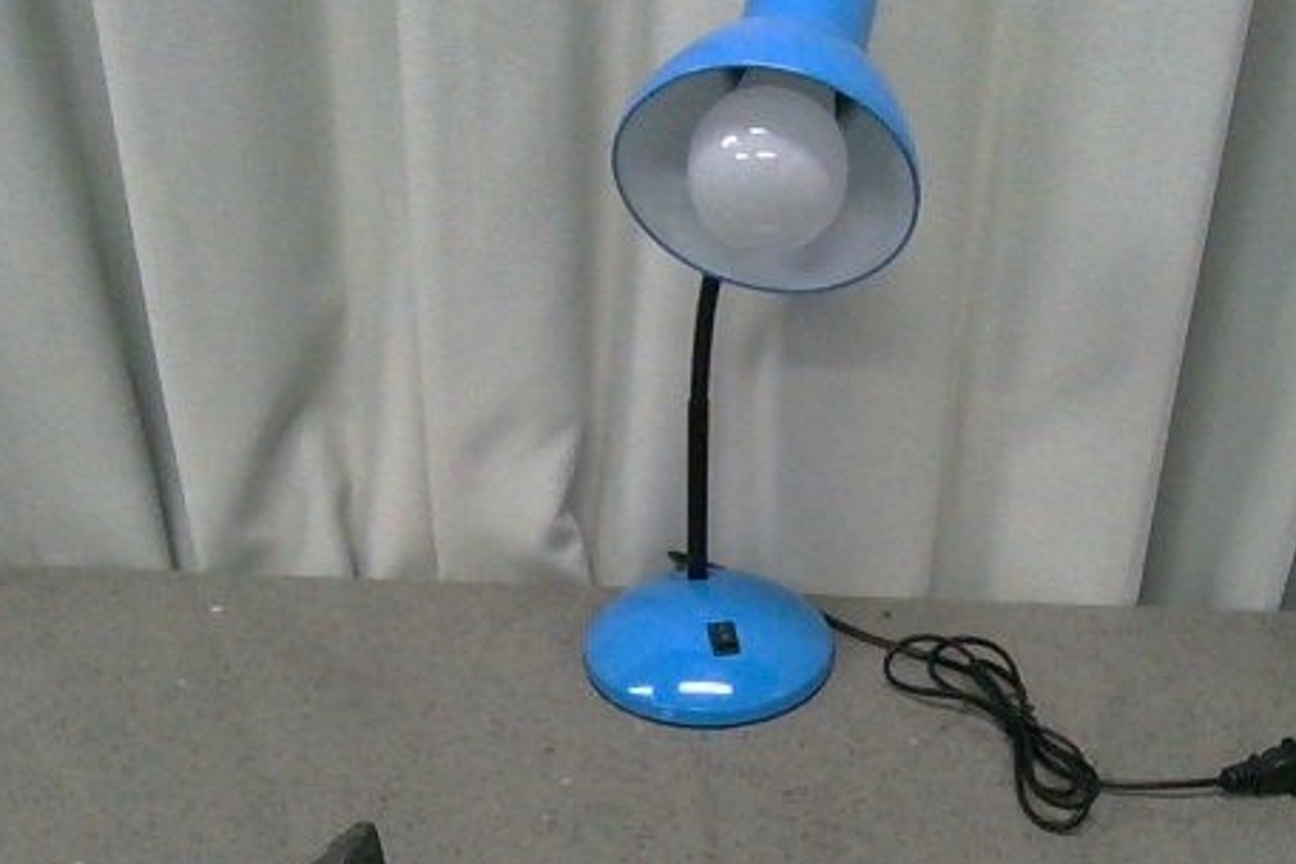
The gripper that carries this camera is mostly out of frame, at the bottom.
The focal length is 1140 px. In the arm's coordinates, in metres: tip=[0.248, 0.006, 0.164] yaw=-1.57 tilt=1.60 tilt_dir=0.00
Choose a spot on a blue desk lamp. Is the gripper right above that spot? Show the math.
Blue desk lamp: pixel (765, 160)
Going straight down, the gripper lands: below the picture
Gap right in the picture ≈ 0.001 m
Gap up in the picture ≈ 0.359 m
Picture right, in the arm's axes = (cos(yaw), sin(yaw)) = (cos(-1.57), sin(-1.57)) = (0.001, -1.000)
Picture up, in the arm's axes = (-sin(yaw), cos(yaw)) = (1.000, 0.001)
Move = gap right × picture right + gap up × picture up = 0.001 × (0.001, -1.000) + 0.359 × (1.000, 0.001) = (0.359, -0.001) m
Target = tip + move = (0.248, 0.006) + (0.359, -0.001) = (0.607, 0.005) m
Length of the move = √(0.359² + (-0.001)²) = 0.359 m
Lined up (within 0.02 m)? 0.359 ≥ 0.02, so no
